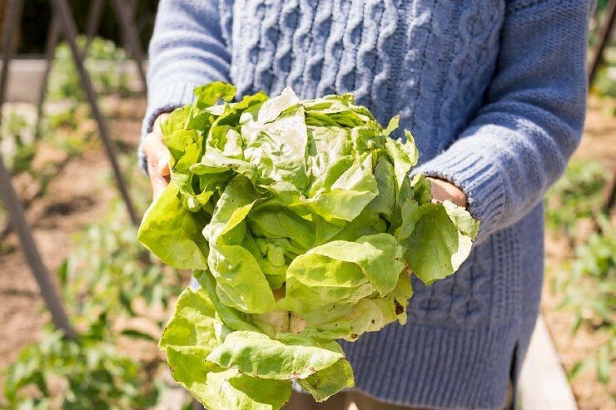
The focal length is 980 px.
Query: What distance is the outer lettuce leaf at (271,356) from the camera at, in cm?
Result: about 101.3cm
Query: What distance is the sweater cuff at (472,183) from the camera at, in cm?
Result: about 115.7cm
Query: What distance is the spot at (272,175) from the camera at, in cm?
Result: about 105.0cm
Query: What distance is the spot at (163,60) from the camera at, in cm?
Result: about 135.5cm
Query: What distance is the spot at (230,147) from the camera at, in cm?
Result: about 107.3cm
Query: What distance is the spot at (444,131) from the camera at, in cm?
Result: about 127.8cm
